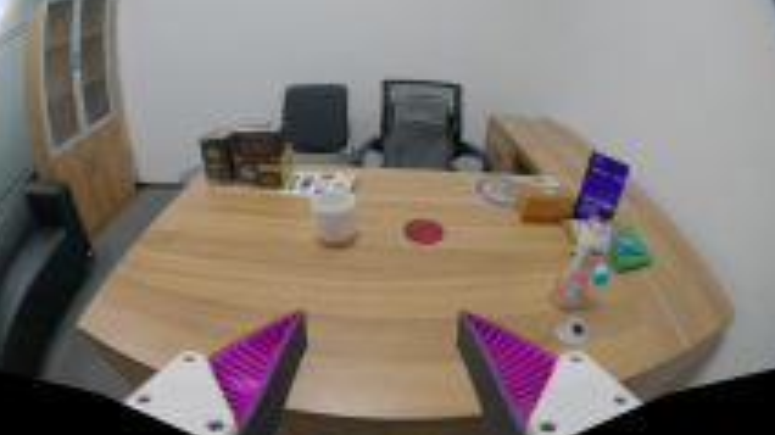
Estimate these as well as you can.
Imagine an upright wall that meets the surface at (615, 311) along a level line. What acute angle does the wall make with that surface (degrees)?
90

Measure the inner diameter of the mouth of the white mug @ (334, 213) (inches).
3.3

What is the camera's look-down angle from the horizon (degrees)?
34

